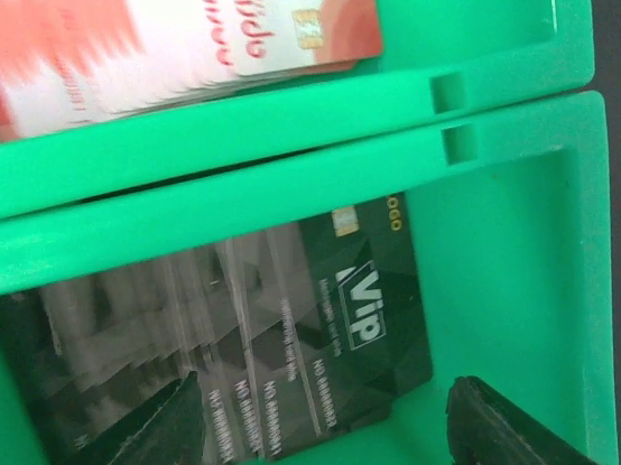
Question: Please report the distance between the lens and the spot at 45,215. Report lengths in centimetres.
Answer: 6.6 cm

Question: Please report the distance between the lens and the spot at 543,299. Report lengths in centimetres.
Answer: 10.8 cm

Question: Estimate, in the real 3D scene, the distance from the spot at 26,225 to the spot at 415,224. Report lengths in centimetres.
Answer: 12.7 cm

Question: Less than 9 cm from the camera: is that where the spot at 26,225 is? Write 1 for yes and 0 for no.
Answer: 1

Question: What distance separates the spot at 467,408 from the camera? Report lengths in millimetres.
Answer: 80 mm

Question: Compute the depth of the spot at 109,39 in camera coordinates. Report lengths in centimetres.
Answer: 12.1 cm

